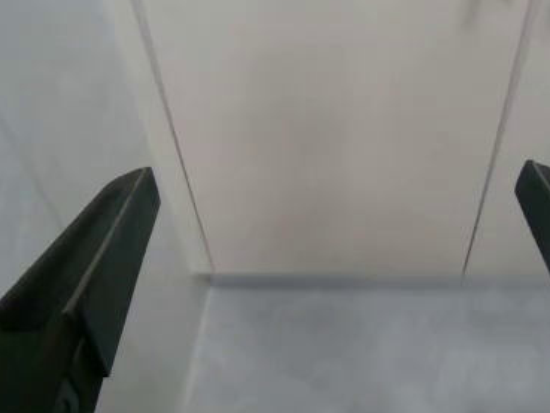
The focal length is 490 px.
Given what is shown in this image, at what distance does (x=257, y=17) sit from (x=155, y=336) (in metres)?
0.415

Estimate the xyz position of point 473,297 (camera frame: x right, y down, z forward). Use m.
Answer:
(0.342, 0.157, 0.823)

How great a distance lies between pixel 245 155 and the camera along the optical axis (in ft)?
1.970

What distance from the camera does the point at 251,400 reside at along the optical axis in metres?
0.748

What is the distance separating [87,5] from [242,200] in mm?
292

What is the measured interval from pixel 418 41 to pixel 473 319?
50.9cm

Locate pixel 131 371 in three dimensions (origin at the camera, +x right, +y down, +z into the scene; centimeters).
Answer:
(-16.5, 19.2, 57.5)

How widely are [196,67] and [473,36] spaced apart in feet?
0.947

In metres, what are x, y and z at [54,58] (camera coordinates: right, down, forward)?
(-0.184, -0.123, 0.416)

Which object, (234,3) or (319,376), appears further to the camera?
(319,376)

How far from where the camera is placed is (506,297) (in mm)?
816

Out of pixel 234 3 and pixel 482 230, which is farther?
pixel 482 230

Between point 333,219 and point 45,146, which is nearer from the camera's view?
point 45,146

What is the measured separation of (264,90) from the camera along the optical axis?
21.10 inches

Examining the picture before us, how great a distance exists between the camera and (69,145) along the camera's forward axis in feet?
1.445

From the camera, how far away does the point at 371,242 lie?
69.3 centimetres

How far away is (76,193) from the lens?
45.5 cm

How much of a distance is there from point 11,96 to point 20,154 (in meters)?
0.043

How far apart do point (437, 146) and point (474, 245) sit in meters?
0.196

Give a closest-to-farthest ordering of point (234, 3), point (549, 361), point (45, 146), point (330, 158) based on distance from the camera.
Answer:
point (45, 146), point (234, 3), point (330, 158), point (549, 361)

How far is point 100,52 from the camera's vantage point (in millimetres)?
494

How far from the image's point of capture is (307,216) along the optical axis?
66.4 centimetres

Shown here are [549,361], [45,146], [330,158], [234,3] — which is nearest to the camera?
[45,146]
